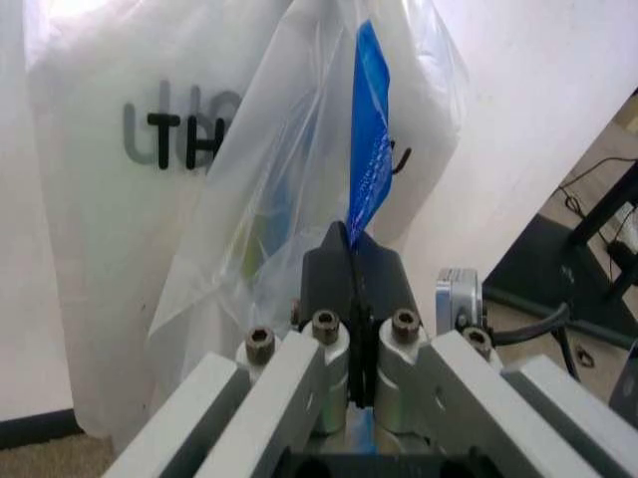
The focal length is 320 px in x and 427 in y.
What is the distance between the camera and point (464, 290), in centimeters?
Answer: 20.2 centimeters.
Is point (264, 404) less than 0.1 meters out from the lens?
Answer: Yes
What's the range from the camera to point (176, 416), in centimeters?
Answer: About 6.6 centimeters from the camera.
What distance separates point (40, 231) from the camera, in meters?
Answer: That's 0.286 meters.
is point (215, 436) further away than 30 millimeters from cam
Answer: Yes
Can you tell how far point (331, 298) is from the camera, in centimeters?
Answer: Somewhere near 10.4 centimeters.
